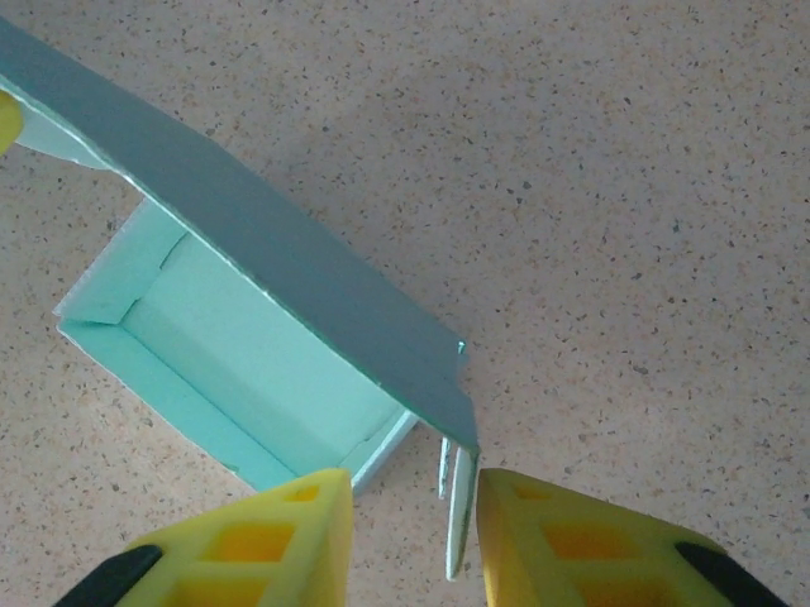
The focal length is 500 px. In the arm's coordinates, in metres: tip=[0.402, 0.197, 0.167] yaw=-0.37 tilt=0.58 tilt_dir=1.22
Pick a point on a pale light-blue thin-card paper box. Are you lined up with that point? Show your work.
Pale light-blue thin-card paper box: pixel (223, 304)
Going straight down, the gripper lands at: (418, 414)
Gap right in the image: about -0.101 m
Gap up in the image: about 0.058 m
Image right, in the arm's axes = (cos(yaw), sin(yaw)) = (cos(-0.37), sin(-0.37)) = (0.932, -0.362)
Image up, in the arm's axes = (-sin(yaw), cos(yaw)) = (0.362, 0.932)
Move = gap right * image right + gap up * image up = -0.101 * (0.932, -0.362) + 0.058 * (0.362, 0.932) = (-0.073, 0.091) m
New position = tip + move = (0.402, 0.197) + (-0.073, 0.091) = (0.329, 0.288) m
Distance to move = sqrt((-0.073)^2 + 0.091^2) = 0.117 m
Lined up (within 0.02 m)? 0.117 >= 0.02, so no
